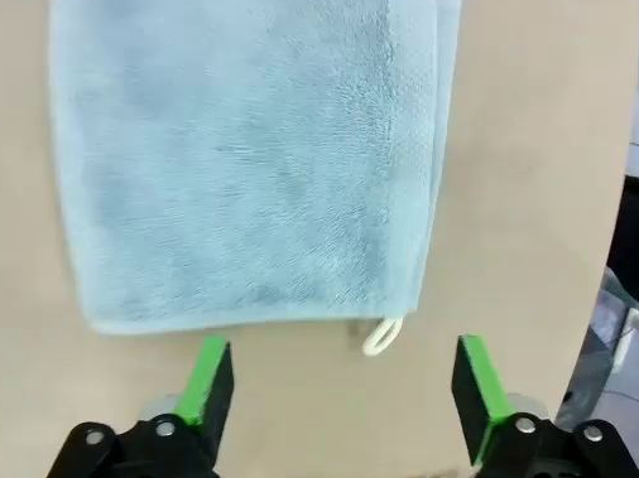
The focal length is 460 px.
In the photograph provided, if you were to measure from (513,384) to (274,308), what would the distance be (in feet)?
0.576

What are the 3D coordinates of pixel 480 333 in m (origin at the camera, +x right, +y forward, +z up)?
(0.097, 0.261, -0.057)

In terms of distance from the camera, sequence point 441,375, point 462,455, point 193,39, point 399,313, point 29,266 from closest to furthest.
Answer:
point 193,39, point 29,266, point 399,313, point 441,375, point 462,455

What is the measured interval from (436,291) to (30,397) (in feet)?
0.809

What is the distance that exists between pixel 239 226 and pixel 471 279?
0.130m

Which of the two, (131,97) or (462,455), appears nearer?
(131,97)

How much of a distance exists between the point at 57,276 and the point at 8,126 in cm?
7.8

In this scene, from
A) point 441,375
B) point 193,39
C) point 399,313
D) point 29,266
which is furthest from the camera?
point 441,375

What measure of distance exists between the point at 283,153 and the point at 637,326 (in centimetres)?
177.6

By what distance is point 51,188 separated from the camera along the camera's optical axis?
0.189 m

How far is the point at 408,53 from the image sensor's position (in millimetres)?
196

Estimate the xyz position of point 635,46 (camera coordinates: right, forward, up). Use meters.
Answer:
(0.193, 0.215, 0.119)

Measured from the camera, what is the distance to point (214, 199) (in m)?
0.204

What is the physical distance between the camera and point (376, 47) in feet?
0.632

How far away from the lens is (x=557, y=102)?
21.8cm

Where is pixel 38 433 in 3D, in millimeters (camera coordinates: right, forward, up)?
(-179, 234, -123)

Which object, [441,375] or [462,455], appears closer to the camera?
[441,375]

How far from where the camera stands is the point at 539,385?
0.949 ft

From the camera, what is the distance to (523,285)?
25.5 cm

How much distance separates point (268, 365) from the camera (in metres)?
0.241

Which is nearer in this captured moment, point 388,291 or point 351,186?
point 351,186

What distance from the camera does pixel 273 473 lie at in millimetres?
272

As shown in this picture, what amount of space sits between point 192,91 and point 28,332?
0.156m
